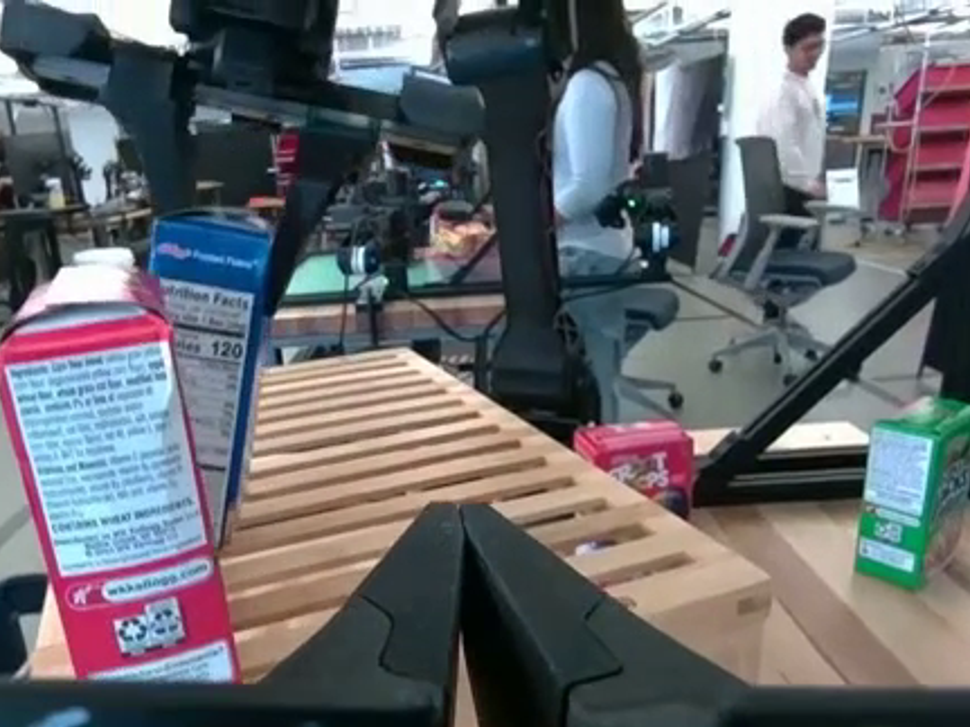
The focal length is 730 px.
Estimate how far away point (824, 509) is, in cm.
63.0
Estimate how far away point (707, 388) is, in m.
3.260
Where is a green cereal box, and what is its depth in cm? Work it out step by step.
Position in the image: (926, 440)
Edge pixels: (897, 583), (931, 400)
Span in pixels = sqrt((931 - 897)^2 + (583 - 400)^2) = 186 px
True span: about 13.3 cm
Depth = focal length * true span / span in pixels = 730 * 13.3 / 186 = 52.2 cm
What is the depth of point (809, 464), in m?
0.669
